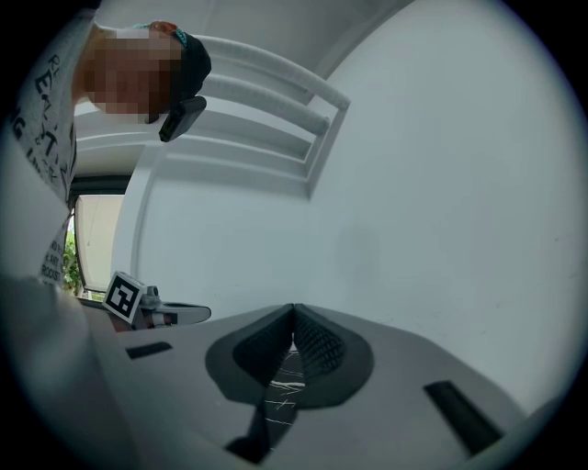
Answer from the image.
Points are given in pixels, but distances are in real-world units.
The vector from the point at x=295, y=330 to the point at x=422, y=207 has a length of 0.531 m.
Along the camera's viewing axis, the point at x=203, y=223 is 0.591 m out.
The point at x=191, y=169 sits 0.608 m from the camera.
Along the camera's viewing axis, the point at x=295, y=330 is 0.098 m out.
